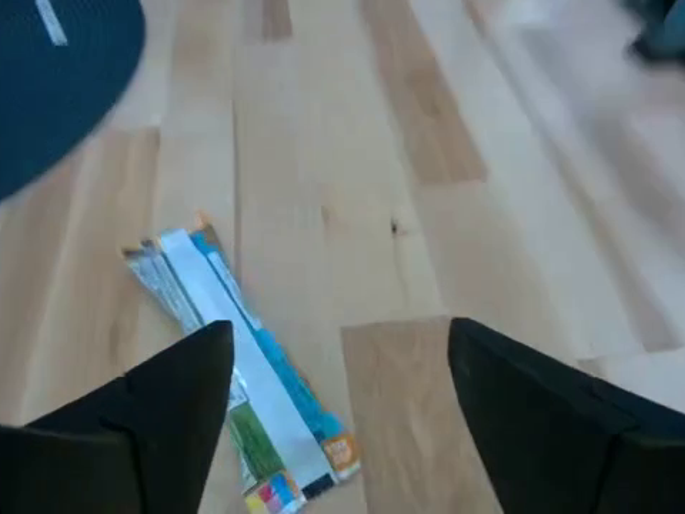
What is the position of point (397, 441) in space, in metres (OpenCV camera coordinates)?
(0.020, 0.067, 0.170)

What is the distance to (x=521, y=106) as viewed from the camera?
0.282m

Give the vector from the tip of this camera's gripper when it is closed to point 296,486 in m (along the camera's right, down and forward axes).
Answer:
(-0.016, 0.058, 0.046)

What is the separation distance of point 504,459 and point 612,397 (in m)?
0.024

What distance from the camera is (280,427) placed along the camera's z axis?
0.518 feet

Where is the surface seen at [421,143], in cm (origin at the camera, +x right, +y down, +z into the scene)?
(4.3, -6.3, 26.3)

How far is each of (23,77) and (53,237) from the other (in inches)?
6.22

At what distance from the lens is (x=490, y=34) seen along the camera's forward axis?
1.072 ft

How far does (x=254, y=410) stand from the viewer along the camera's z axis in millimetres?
159

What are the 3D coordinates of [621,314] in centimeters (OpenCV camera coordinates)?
(11.5, 2.4, 20.2)

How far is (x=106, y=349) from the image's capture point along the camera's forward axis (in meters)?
0.188

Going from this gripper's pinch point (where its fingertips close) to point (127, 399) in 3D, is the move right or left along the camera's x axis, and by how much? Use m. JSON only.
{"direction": "left", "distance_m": 0.032}

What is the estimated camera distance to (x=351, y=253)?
0.219m

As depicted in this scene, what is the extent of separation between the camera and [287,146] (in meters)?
0.262

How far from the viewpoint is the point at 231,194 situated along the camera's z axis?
24.0 centimetres

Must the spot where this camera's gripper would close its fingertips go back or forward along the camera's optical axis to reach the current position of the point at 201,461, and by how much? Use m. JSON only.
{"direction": "back", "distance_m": 0.028}

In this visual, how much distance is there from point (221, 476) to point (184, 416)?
0.104 m

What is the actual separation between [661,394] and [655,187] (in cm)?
11.2

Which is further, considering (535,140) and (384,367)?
(535,140)

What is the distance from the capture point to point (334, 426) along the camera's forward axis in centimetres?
16.3

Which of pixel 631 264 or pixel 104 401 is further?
pixel 631 264

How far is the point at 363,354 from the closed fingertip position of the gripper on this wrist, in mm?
82

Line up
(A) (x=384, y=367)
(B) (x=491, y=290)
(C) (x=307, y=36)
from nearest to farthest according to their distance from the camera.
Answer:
(A) (x=384, y=367) → (B) (x=491, y=290) → (C) (x=307, y=36)

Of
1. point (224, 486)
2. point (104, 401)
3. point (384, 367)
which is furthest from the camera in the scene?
point (384, 367)

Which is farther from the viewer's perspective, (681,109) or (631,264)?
(681,109)

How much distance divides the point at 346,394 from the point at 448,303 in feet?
0.198

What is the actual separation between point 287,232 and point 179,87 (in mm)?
145
